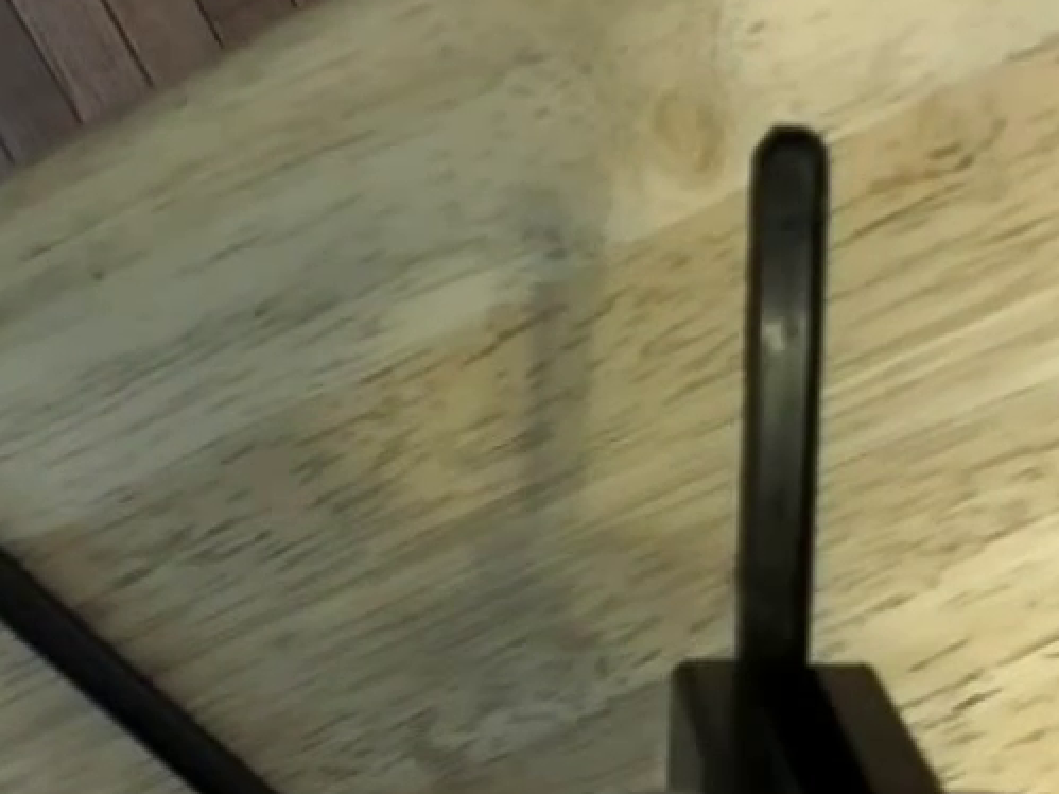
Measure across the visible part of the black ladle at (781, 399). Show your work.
Real span ≈ 5.7 cm
Opposite edges: (771, 674), (791, 125)
Span in the image = √((791 − 771)² + (674 − 125)²) = 549 px
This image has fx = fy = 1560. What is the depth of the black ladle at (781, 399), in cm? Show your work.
Depth = focal length × real span ÷ span in the image = 1560 × 5.7 ÷ 549 = 16.2 cm
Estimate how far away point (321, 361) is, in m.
0.219
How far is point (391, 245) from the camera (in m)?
0.212
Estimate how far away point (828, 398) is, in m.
0.222
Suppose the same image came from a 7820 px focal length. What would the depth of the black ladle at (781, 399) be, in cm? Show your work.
Depth = focal length × real span ÷ span in the image = 7820 × 5.7 ÷ 549 = 81.2 cm
